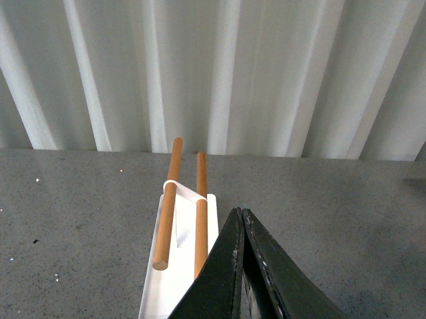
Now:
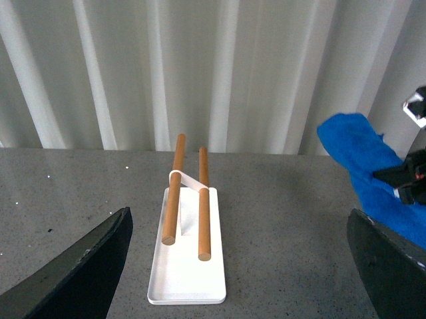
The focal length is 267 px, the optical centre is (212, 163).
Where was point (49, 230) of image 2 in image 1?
[35, 241]
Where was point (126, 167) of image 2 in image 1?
[120, 171]
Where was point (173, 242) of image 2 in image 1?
[165, 267]
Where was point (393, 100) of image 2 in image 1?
[402, 101]
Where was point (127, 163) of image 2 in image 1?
[121, 165]
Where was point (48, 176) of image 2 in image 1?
[37, 180]
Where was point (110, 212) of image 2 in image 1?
[102, 221]
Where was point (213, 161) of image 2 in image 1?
[212, 164]
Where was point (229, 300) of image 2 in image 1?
out of view
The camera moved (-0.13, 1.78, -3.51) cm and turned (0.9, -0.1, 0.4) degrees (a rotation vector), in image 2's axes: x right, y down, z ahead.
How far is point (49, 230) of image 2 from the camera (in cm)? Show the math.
Match in image 1: (35, 241)
Lens distortion: small
Corrected for the turn = (35, 241) rotated by (-0.9, 0.1, -0.4) degrees = (35, 247)
Shift in y = 247 - 230 = 17 px
Pixels from centre = 247 - 163 = 84 px
Depth = (focal length * move down - pixels from centre * move ahead) / shift = (267 * 1.78 - 84 * (-3.51)) / 17 = (475.26 - (-294.84)) / 17 = 770.1 / 17 = 45.3 cm
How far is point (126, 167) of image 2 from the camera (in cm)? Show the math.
Match in image 1: (120, 171)
Lens distortion: small
Corrected for the turn = (120, 171) rotated by (-0.9, 0.1, -0.4) degrees = (121, 176)
Shift in y = 176 - 167 = 9 px, too small to triangulate
Depth by eye ~ 63.6 cm
